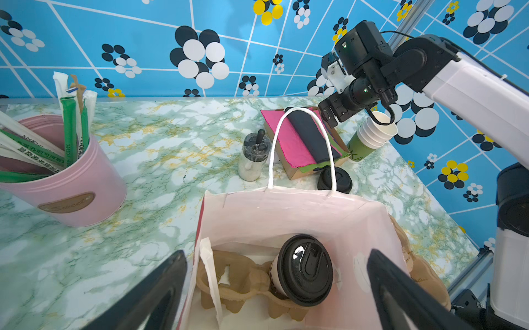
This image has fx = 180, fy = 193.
Question: The bag at [285, 211]: nearer than 2 inches to the end effector's fingertips? True or false?
Answer: False

Question: how much further forward from the jaw tips to the carrier at [237, 274]
Answer: 5.9 inches

Question: in gripper frame, up/down to the coffee at [303, 270]?
Answer: Down 6.9 inches

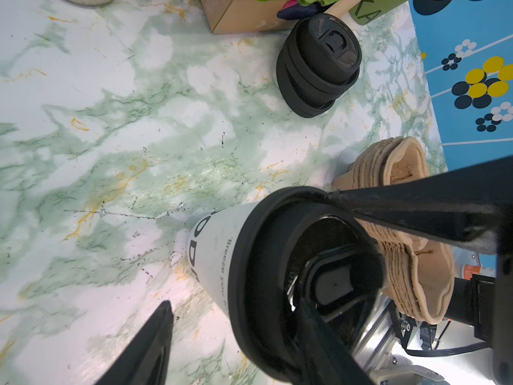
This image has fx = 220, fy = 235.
Question: The napkin box at [241, 17]: nearer than 6 inches to the end effector's fingertips? True or false?
Answer: False

Question: how much further forward from the jaw tips to the takeout coffee at [221, 262]
Answer: 0.9 inches

Question: in gripper frame, up/down to the takeout coffee at [221, 262]?
Answer: Up 0.2 inches

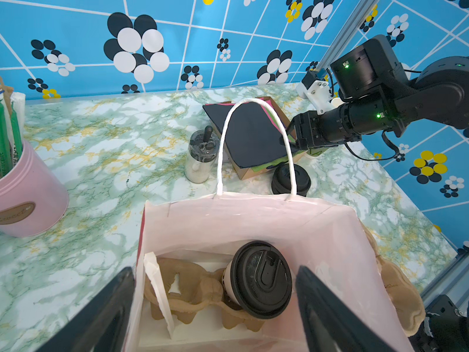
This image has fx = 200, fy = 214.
Question: The coffee at [261, 279]: nearer than 3 inches to the end effector's fingertips? True or false?
Answer: False

Question: how much further forward from the jaw tips to the cardboard carrier at [185, 286]
Answer: 6.1 inches

Question: in gripper frame, up/down to the cardboard carrier at [185, 286]?
Answer: Down 9.6 inches

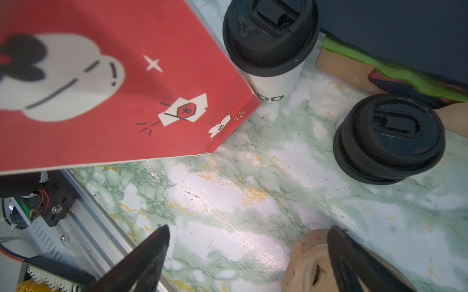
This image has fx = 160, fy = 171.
Question: The paper bag at [101, 83]: nearer than 5.3 inches to the end effector's fingertips? True or false?
Answer: True

Question: how much further forward from the jaw tips to the cup carrier at [309, 263]
Answer: 0.9 inches

Question: in gripper frame, up/down to the takeout coffee at [272, 50]?
Answer: Up 3.5 inches

